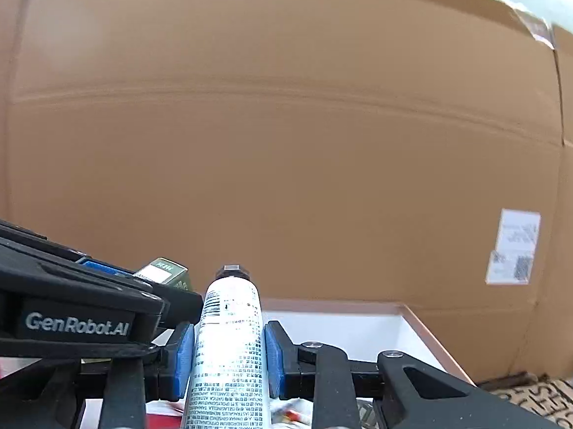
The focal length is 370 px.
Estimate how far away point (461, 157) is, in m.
0.33
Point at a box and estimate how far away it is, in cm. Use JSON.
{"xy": [339, 127], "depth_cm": 33.1}
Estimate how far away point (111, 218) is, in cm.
36.4
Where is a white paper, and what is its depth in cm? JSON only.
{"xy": [512, 256], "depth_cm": 35.3}
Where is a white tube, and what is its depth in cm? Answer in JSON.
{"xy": [227, 387], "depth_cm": 10.5}
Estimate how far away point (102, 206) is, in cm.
36.2
